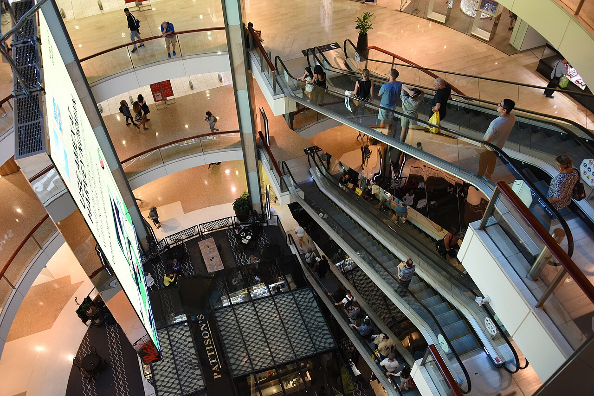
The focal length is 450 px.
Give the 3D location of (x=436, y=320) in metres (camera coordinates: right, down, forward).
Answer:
(2.54, 2.23, 8.27)

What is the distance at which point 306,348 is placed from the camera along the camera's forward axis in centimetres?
1150

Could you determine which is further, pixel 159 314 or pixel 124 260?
pixel 159 314

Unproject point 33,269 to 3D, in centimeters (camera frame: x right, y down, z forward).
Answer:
(-530, 144, 912)

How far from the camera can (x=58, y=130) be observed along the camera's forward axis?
13.5 ft

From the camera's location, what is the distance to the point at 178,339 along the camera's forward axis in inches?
448

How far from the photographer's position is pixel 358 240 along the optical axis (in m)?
11.2

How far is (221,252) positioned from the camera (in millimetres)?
14328

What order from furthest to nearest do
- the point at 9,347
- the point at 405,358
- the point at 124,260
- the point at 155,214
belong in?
the point at 155,214, the point at 9,347, the point at 405,358, the point at 124,260

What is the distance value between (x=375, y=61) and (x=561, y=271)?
790cm

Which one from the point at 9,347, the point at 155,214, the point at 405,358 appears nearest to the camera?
the point at 405,358

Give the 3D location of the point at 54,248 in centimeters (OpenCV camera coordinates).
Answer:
(-508, 107, 954)

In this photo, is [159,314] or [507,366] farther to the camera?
[159,314]

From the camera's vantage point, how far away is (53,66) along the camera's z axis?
4.89m

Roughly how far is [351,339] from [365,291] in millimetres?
1325

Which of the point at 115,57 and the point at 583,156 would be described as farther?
the point at 115,57

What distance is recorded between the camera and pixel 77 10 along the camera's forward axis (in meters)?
12.8

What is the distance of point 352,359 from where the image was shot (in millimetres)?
12156

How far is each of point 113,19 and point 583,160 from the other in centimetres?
1182

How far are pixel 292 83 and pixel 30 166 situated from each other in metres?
7.59

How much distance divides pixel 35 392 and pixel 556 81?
1616 cm

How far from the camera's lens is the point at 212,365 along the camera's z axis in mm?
11109

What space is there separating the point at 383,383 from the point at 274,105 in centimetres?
691
